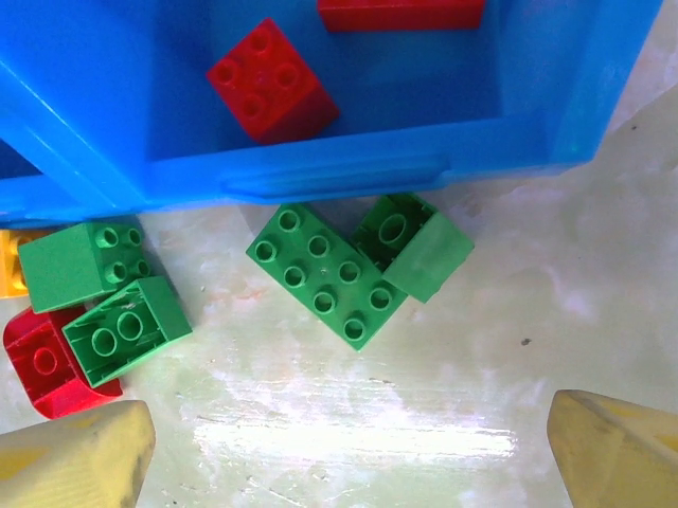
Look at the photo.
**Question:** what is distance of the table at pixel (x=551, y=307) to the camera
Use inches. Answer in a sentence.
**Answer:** Seen from the camera, the table at pixel (x=551, y=307) lies at a depth of 6.7 in.

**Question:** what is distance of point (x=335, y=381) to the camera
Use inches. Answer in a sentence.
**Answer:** Seen from the camera, point (x=335, y=381) lies at a depth of 7.4 in.

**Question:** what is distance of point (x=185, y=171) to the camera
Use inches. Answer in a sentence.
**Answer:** Seen from the camera, point (x=185, y=171) lies at a depth of 5.5 in.

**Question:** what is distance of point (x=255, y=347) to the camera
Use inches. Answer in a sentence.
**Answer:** Seen from the camera, point (x=255, y=347) lies at a depth of 7.7 in.

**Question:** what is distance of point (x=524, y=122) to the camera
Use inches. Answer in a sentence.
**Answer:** Seen from the camera, point (x=524, y=122) lies at a depth of 4.6 in.

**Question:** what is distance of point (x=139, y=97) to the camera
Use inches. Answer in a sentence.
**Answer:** Seen from the camera, point (x=139, y=97) lies at a depth of 5.5 in.

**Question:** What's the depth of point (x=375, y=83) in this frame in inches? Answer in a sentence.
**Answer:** Point (x=375, y=83) appears at a camera distance of 7.0 in.

